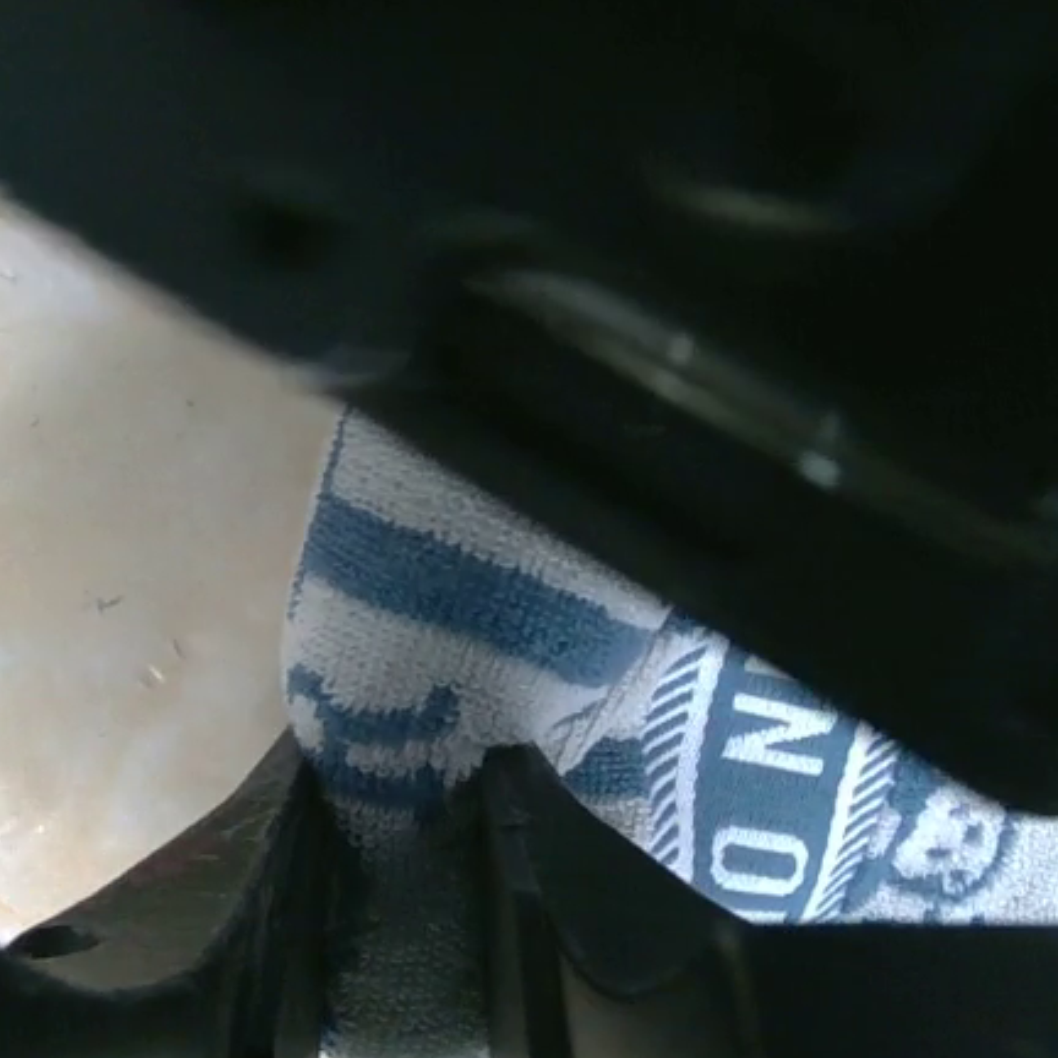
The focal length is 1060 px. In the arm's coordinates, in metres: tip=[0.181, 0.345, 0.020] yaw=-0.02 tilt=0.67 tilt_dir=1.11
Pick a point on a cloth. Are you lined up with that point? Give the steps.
Cloth: at (473, 642)
Going straight down, the gripper lands at: (396, 712)
Offset right in the image ≈ 0.000 m
Offset up in the image ≈ 0.022 m
Image right, in the arm's axes = (cos(yaw), sin(yaw)) = (cos(-0.02), sin(-0.02)) = (1.000, -0.020)
Image up, in the arm's axes = (-sin(yaw), cos(yaw)) = (0.020, 1.000)
Move = offset right × image right + offset up × image up = 0.000 × (1.000, -0.020) + 0.022 × (0.020, 1.000) = (0.000, 0.022) m
New position = tip + move = (0.181, 0.345) + (0.000, 0.022) = (0.181, 0.367) m
Length of the move = √(0.000² + 0.022²) = 0.022 m
Lined up (within 0.02 m)? 0.022 ≥ 0.02, so no
